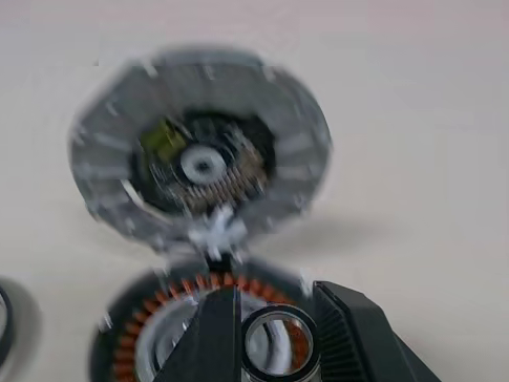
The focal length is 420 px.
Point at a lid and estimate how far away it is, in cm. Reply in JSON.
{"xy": [202, 150], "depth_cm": 15.0}
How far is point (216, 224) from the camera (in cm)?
17.6
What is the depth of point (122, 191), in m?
0.157
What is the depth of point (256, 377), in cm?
11.3
